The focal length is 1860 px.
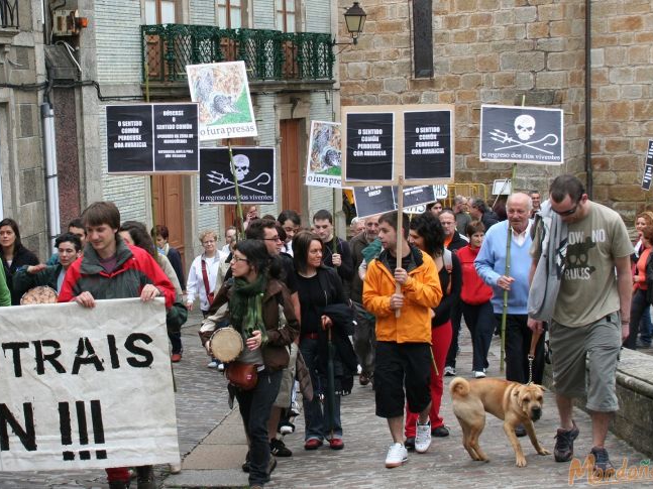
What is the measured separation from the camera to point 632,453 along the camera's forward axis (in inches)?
457

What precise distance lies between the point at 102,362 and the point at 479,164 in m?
32.7

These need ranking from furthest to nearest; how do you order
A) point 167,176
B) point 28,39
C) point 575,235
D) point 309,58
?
point 309,58, point 167,176, point 28,39, point 575,235

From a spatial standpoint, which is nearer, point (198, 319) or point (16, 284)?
point (16, 284)

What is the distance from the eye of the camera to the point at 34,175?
24611 mm

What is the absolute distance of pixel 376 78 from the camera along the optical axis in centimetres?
4433

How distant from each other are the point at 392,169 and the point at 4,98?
1072 cm

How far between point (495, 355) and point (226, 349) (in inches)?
373

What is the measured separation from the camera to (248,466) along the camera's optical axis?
37.8 ft

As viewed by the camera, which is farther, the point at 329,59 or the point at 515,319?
the point at 329,59

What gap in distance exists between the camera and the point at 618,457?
37.7ft

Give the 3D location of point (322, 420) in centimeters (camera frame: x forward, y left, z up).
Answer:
(1299, 3, -124)

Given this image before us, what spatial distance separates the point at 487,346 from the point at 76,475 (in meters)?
6.27

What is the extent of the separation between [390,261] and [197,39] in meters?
18.4

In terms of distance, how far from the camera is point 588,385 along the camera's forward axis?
35.1 feet

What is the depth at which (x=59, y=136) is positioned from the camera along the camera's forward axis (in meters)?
25.9

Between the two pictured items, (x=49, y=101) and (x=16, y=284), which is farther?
(x=49, y=101)

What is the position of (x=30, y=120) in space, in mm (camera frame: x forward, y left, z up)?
(24437, 3889, 1632)

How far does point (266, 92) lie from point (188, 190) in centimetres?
370

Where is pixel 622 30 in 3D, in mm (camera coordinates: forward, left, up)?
(40257, -6419, 4644)

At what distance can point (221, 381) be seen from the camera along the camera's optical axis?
17942mm

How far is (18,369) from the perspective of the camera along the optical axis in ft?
33.6

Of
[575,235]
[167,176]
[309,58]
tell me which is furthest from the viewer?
[309,58]
